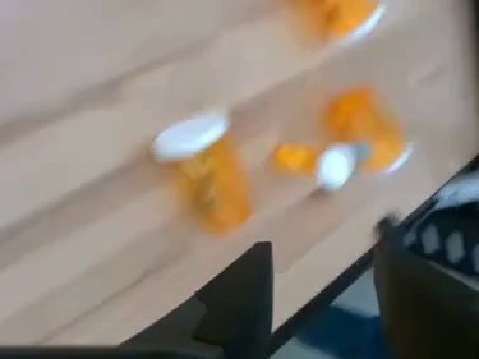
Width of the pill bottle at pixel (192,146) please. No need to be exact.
2 in
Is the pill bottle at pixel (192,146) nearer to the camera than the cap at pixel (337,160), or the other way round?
The pill bottle
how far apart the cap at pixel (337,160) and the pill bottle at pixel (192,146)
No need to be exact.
4 in
